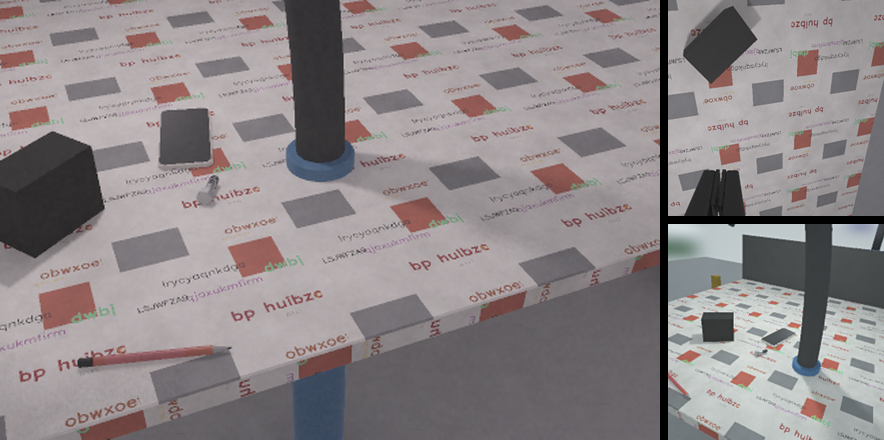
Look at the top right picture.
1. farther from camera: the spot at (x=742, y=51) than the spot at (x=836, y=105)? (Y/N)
N
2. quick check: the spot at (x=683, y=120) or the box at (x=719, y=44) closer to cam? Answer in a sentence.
Comparing the spot at (x=683, y=120) with the box at (x=719, y=44), the nearer to the camera is the box at (x=719, y=44).
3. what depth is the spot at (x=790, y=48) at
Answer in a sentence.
From the viewpoint of this photo, the spot at (x=790, y=48) is 481 mm away.
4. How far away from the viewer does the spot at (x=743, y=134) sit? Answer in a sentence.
Looking through the camera, the spot at (x=743, y=134) is about 510 mm away.
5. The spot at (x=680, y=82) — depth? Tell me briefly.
The spot at (x=680, y=82) sits 414 mm from the camera.
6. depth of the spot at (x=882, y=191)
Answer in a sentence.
Along the camera's viewing axis, the spot at (x=882, y=191) is 1981 mm out.
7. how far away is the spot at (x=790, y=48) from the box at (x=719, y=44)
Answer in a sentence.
The straight-line distance between the box at (x=719, y=44) and the spot at (x=790, y=48) is 190 mm.
